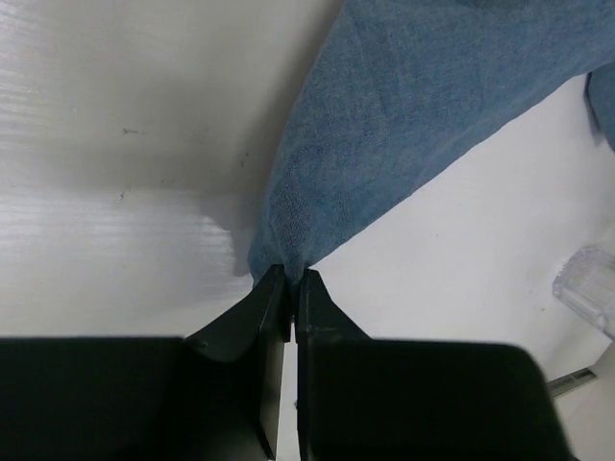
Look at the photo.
Find the distance between the blue cloth at column 404, row 106 and the camera. Measure in centimeters. Leave out the unit.
=> 14
the depth at the surface at column 288, row 173 in centimeters? Leave out the unit.
=> 14
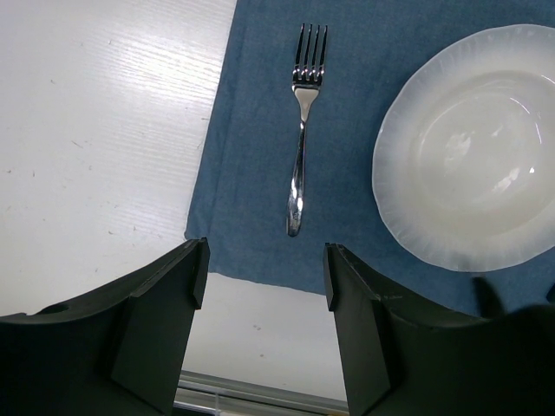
Find the distance between the fork at column 300, row 156 and the camera. Measure in centimeters. Leave out the unit.
=> 32
the depth at the surface at column 159, row 276 in centimeters? Leave out the unit.
=> 10
